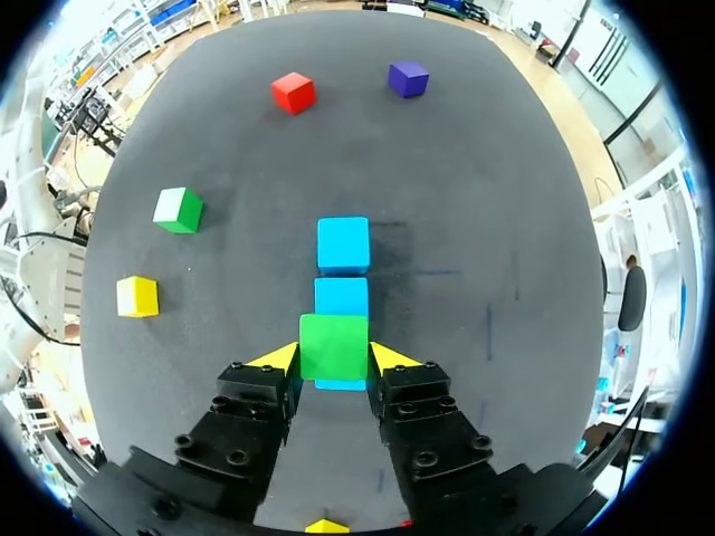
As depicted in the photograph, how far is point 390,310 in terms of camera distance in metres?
0.156

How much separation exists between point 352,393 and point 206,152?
0.251 metres

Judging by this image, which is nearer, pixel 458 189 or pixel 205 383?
pixel 205 383

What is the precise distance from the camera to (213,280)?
0.535 ft

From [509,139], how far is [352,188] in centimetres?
19.5

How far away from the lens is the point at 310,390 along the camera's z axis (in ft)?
0.475

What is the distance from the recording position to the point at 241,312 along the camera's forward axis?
0.518 ft

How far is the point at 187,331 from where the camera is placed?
155 mm

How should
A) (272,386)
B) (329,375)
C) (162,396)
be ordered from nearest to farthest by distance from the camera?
1. (272,386)
2. (329,375)
3. (162,396)

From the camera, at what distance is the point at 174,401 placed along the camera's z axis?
0.463 feet

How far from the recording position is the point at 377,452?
0.132 meters

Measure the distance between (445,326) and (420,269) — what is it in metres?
0.045

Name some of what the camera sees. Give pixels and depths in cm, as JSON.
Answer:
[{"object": "green cube", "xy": [333, 341], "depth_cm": 9.4}]

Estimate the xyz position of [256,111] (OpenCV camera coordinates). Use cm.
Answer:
(-8.9, -15.6, 19.9)

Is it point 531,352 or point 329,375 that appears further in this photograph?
point 531,352

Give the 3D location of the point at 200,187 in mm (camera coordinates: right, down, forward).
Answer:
(-130, -67, 182)

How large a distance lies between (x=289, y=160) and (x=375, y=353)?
0.164 metres

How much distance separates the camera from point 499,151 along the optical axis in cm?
18.3
